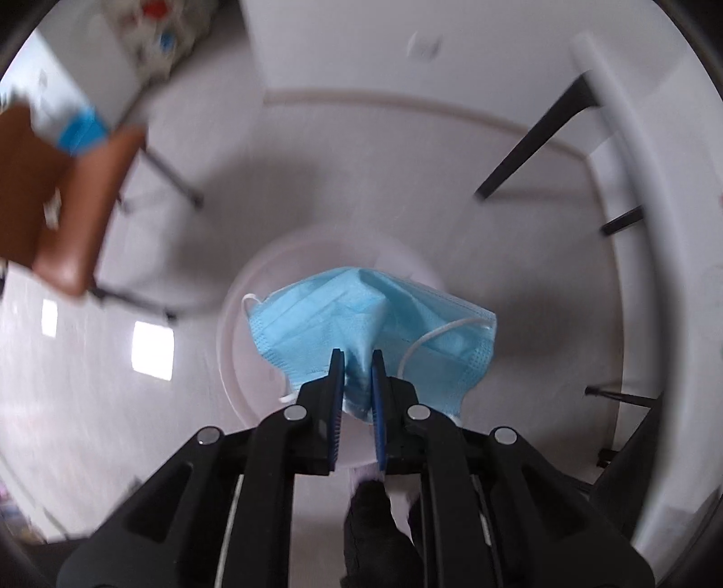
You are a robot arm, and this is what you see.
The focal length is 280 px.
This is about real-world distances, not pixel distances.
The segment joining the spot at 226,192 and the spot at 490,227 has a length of 98 cm.
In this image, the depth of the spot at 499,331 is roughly 83 cm.
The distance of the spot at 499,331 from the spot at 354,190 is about 69 cm.
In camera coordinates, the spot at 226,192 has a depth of 90 cm.
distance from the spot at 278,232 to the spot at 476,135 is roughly 94 cm
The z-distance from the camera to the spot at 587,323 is 85 cm.
